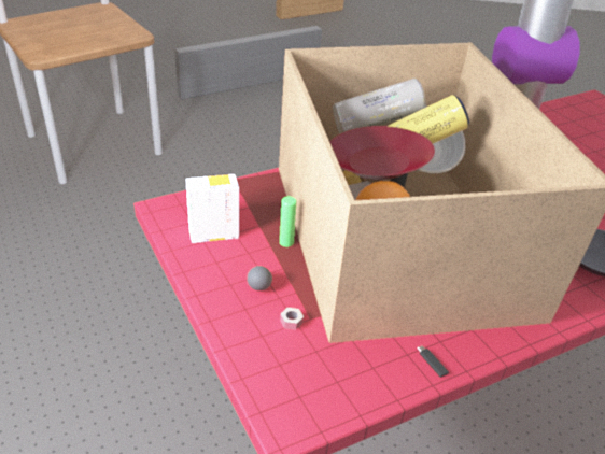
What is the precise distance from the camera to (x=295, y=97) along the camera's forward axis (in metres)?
0.89

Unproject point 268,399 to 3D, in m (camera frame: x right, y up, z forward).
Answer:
(-0.039, -0.201, 0.704)

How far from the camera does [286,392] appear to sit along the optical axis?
2.345 feet

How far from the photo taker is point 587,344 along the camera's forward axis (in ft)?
5.65

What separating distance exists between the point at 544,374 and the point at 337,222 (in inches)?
45.88

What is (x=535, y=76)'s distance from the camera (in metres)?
1.05

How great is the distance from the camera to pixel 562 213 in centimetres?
70.8

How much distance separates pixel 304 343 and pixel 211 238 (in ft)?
0.78

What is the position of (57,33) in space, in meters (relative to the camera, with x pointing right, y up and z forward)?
(-0.833, 0.658, 2.029)

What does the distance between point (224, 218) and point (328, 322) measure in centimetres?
23.4

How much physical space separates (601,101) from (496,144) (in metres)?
0.57

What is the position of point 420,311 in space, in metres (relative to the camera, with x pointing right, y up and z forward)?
(0.146, -0.105, 0.771)

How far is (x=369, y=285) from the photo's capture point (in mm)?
724

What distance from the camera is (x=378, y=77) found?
3.281ft

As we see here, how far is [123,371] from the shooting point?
5.001ft

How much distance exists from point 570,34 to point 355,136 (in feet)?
1.39

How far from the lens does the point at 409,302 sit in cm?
75.7

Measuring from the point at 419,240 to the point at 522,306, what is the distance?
0.671ft
